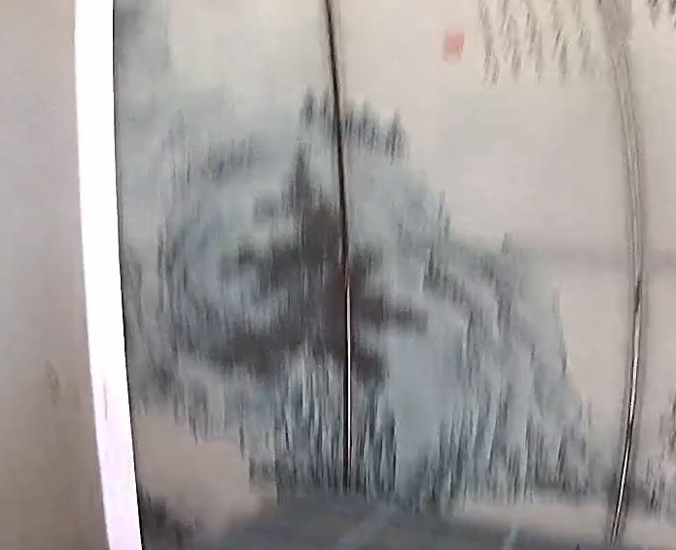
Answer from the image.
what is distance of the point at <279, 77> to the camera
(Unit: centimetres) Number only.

108.9

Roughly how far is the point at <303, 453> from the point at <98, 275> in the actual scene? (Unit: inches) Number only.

23.0

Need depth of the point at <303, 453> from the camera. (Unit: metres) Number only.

1.064

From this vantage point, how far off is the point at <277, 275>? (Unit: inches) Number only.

42.7

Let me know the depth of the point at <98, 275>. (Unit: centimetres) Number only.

122.0

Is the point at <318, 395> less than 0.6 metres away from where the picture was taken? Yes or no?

no

